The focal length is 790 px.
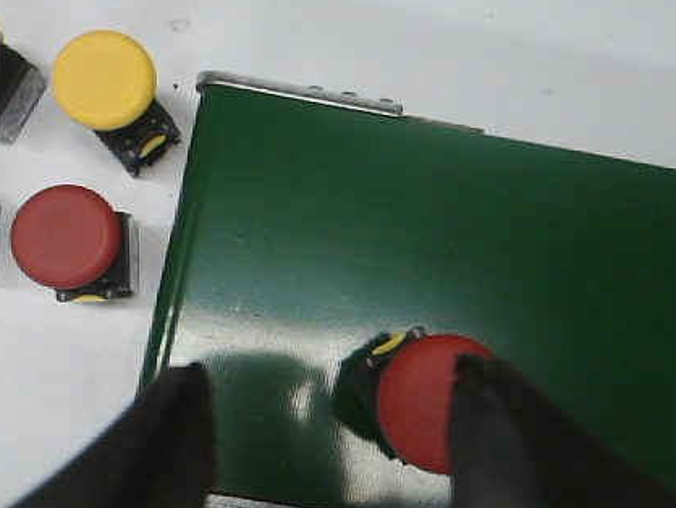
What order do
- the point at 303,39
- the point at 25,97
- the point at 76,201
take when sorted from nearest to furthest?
the point at 76,201
the point at 25,97
the point at 303,39

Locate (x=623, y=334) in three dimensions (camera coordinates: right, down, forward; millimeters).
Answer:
(107, 30, 301)

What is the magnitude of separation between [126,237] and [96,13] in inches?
4.65

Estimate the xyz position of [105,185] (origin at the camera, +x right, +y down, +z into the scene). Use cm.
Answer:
(-10.6, -3.2, 36.2)

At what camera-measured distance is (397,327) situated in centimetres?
29.6

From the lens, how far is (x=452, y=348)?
9.36 inches

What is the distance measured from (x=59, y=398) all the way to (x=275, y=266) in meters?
0.126

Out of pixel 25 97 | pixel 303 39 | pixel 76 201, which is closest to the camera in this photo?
pixel 76 201

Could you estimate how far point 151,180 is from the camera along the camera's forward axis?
1.195ft

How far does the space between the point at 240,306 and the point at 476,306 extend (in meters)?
0.088

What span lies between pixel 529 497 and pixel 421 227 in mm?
214

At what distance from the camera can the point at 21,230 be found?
284 mm

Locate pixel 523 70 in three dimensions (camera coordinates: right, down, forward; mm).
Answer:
(90, -90, 386)

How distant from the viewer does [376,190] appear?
302 millimetres

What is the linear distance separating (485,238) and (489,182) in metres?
0.022

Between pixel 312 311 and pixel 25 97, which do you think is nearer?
pixel 312 311

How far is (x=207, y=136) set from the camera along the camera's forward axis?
300 millimetres

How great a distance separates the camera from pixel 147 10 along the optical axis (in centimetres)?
37.6

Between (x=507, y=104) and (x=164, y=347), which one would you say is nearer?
(x=164, y=347)

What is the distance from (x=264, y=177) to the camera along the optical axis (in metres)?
0.299

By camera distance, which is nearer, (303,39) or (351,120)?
(351,120)

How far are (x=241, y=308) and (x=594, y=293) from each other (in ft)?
0.436

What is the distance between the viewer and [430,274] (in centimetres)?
30.0
